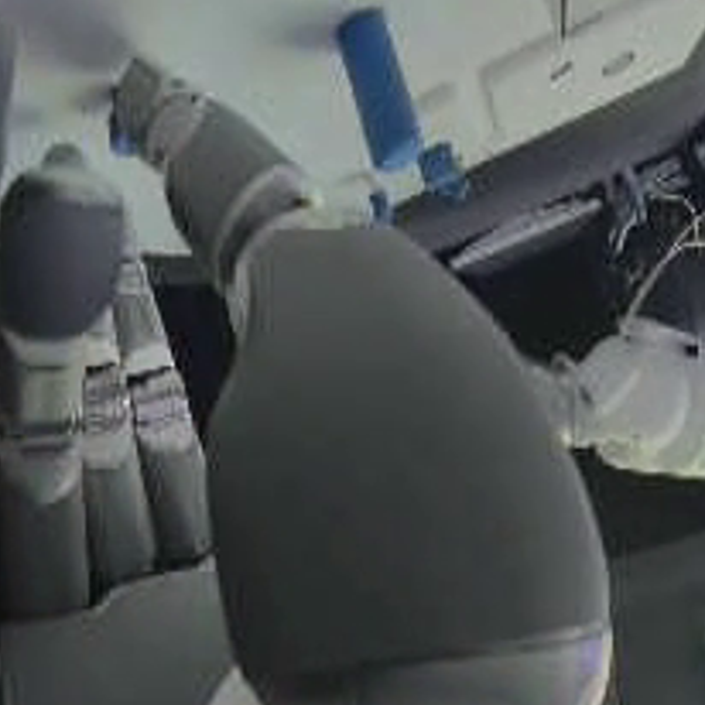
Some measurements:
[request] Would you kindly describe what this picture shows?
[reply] A close view of a grey robotic hand with jointed fingers, with blue cylindrical and smaller blue pieces on a pale surface beyond it and some cables and equipment at the right.
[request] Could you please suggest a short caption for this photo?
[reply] Robot hand above a pale work surface
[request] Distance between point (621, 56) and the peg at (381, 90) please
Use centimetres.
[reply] 20.0
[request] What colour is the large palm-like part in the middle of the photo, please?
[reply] It is dark grey.
